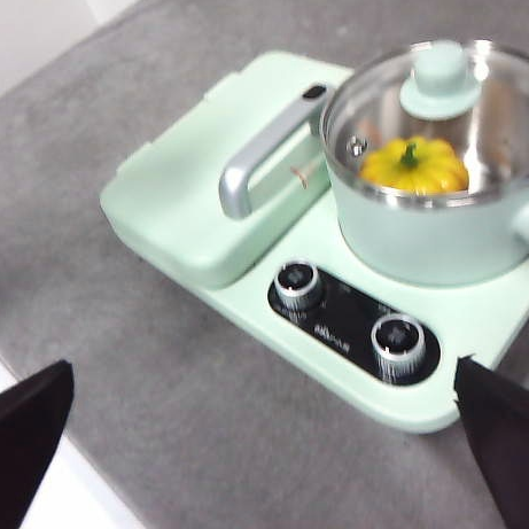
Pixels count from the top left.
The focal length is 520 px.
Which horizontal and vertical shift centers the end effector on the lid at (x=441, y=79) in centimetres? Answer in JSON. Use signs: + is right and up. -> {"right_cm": 10.6, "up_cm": 5.6}
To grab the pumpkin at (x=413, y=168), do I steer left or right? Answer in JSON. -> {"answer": "right"}
